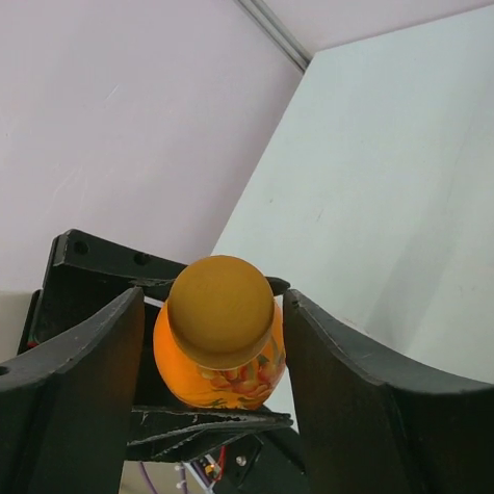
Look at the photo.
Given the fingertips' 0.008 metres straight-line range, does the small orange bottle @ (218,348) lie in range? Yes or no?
No
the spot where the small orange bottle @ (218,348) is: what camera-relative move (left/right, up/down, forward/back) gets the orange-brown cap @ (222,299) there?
Left by 0.001 metres, down by 0.017 metres, back by 0.006 metres
